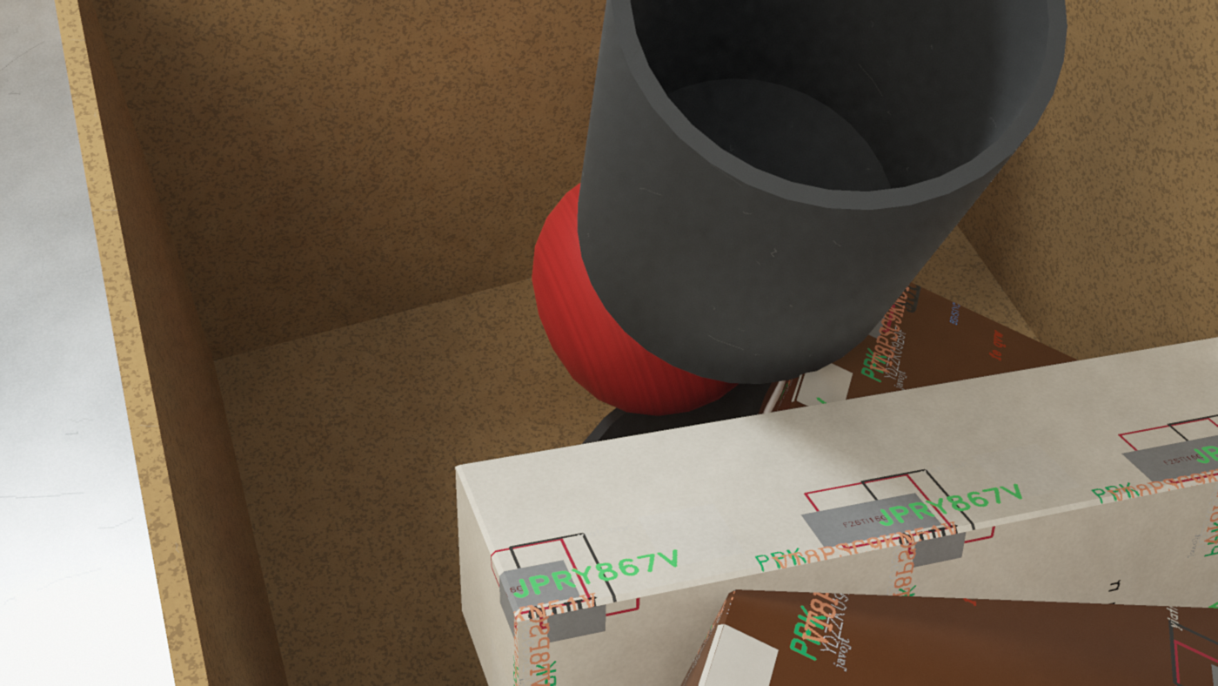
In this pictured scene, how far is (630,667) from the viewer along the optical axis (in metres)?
0.248

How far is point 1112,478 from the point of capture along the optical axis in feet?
0.888

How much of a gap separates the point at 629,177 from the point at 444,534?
197mm

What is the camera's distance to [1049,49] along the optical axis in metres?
0.229

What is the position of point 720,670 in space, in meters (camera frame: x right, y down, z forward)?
(0.018, 0.052, 0.230)

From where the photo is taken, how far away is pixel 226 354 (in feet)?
1.511

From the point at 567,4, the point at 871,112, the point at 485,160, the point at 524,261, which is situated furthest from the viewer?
the point at 524,261

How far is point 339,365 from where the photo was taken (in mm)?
459

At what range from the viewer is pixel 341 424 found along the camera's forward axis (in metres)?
0.444

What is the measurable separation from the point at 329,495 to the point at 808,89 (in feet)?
0.635

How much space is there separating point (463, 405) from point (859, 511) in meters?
0.209

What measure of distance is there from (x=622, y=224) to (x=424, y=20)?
0.492 ft

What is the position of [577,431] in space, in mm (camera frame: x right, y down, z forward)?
(-10, 27, 442)

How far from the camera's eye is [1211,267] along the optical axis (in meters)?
0.370

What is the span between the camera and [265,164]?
409 mm

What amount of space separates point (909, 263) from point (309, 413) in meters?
0.244

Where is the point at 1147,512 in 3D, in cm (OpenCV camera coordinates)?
(10.0, 3.2, 27.0)

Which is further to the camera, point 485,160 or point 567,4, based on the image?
point 485,160

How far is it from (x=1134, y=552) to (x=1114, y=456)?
0.060 ft

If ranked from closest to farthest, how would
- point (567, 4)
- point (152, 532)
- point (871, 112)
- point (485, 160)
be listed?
point (152, 532), point (871, 112), point (567, 4), point (485, 160)

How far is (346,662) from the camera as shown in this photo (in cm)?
39.3

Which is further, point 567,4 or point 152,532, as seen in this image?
point 567,4

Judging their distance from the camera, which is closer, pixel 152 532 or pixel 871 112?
pixel 152 532
